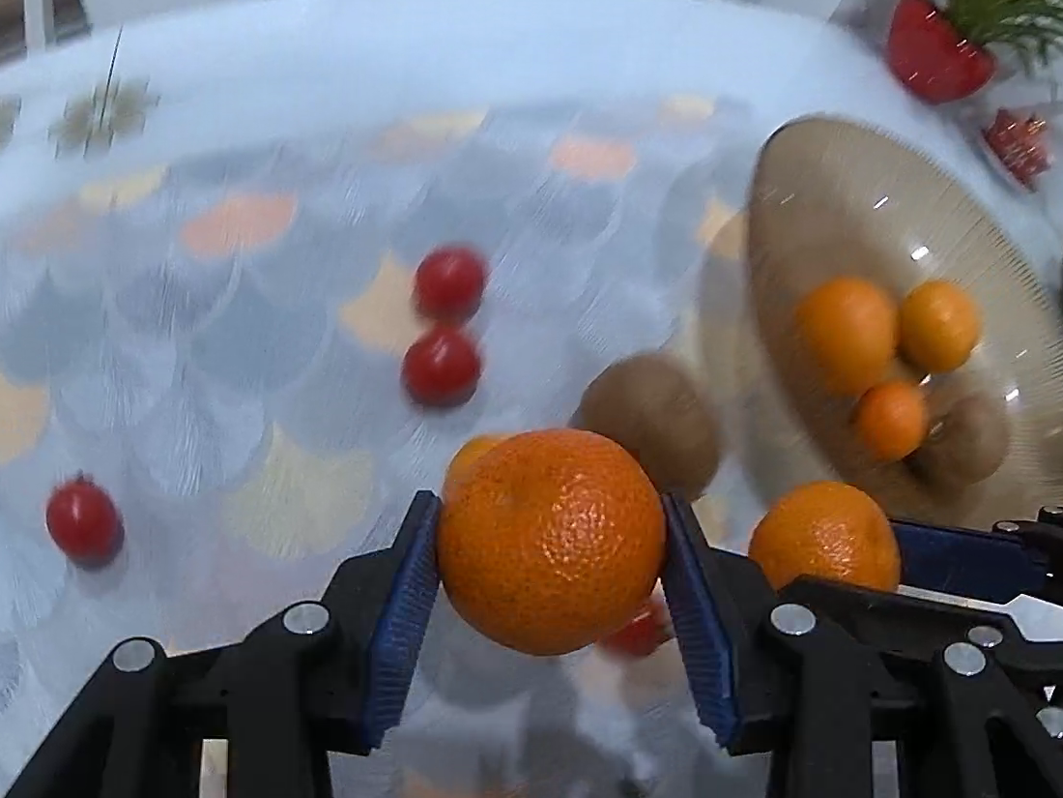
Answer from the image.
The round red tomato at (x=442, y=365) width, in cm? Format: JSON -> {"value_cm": 3.0}
